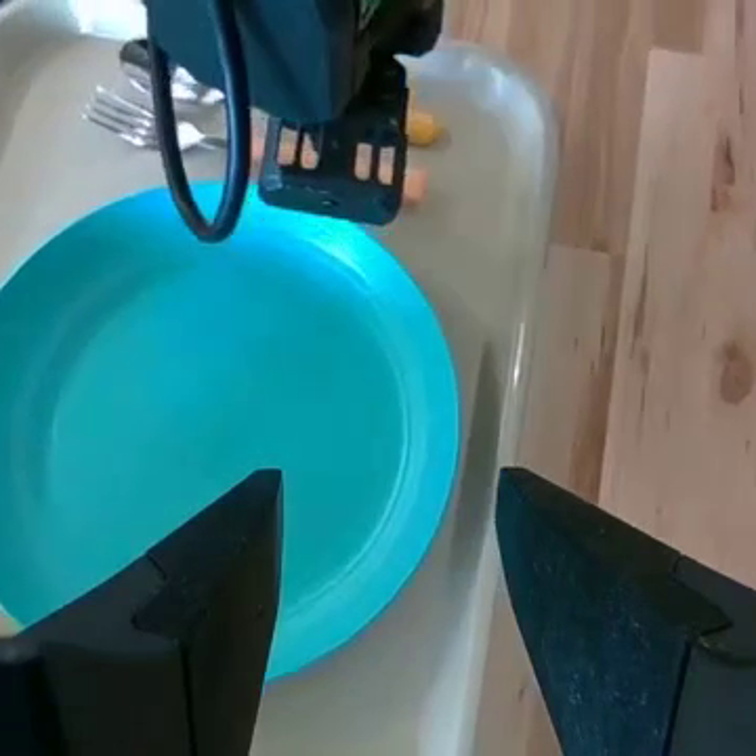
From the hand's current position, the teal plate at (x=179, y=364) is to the left.
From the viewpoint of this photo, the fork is 41.1cm away.
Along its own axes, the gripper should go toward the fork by 14.6cm left and 6.9cm up.
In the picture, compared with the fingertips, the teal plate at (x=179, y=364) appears higher.
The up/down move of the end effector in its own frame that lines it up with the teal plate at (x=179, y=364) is 5.9cm down.
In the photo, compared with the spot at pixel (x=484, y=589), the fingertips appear higher.
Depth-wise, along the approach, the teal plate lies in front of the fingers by 25.0cm.
